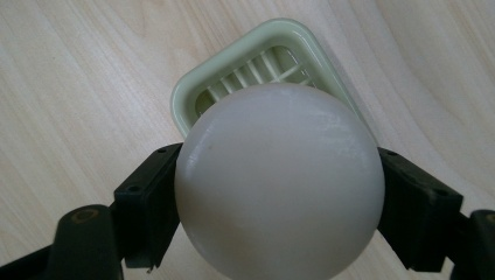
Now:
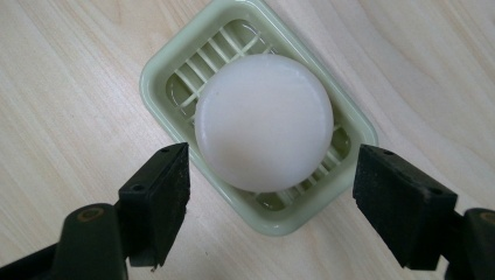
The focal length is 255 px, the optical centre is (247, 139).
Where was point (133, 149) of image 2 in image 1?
hidden
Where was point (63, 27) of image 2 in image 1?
[85, 35]
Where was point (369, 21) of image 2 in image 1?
[401, 56]
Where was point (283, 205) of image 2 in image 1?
hidden
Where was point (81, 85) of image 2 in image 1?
[100, 97]
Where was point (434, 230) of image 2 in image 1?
on the gripper
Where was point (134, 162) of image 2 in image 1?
hidden
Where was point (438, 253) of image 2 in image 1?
on the gripper
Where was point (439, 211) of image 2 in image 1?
on the gripper
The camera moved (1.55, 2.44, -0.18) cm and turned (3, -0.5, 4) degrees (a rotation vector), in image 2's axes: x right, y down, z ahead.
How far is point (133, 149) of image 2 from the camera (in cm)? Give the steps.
Same point in image 1: hidden, so can't triangulate
Depth by eye ≈ 17.4 cm
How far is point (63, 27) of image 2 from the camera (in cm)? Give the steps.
Same point in image 1: (85, 35)
Lens distortion: small
With the camera's turn undone = (85, 35) rotated by (-3, 0.5, -4) degrees = (85, 62)
Parallax in y = 62 − 27 = 35 px
Pixels from centre = 62 − 139 = -77 px
Depth = (focal length × move down − pixels from centre × move ahead) ÷ parallax = (255 × 2.44 − (-77) × (-0.18)) ÷ 35 = (622.2 − 13.86) ÷ 35 = 608.34 ÷ 35 = 17.4 cm
